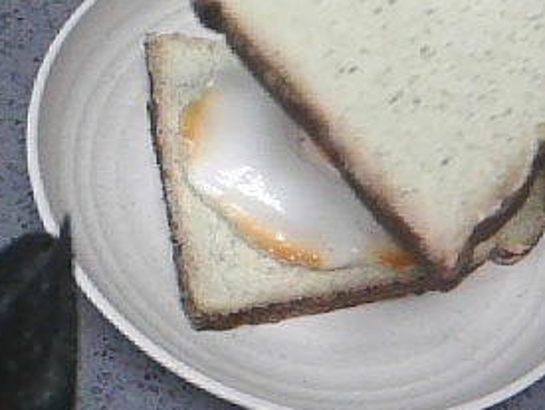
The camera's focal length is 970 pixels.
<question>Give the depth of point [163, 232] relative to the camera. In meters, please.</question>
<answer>I'd say 0.321m.</answer>
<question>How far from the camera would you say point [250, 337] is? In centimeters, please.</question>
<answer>Roughly 30.6cm from the viewpoint.</answer>
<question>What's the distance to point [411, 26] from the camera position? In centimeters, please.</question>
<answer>Somewhere near 27.1cm.</answer>
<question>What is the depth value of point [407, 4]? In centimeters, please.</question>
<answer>I'd estimate 27.3cm.</answer>
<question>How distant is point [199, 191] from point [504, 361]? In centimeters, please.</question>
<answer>Somewhere around 10.8cm.</answer>
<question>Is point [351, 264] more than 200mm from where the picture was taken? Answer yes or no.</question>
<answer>Yes</answer>
